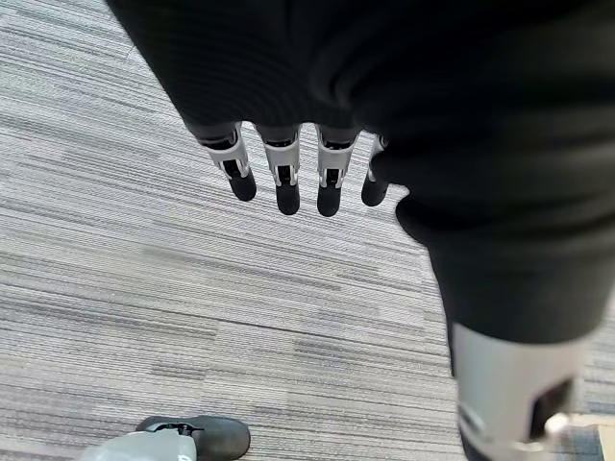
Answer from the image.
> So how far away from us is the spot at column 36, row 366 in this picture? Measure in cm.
Roughly 44.5 cm from the viewpoint.
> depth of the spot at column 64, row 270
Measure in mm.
Around 495 mm.
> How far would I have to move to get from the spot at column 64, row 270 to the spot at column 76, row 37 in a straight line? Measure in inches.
roughly 19.7 in
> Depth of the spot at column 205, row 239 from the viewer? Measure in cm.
Roughly 56.8 cm.
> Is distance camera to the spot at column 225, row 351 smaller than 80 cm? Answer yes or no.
yes
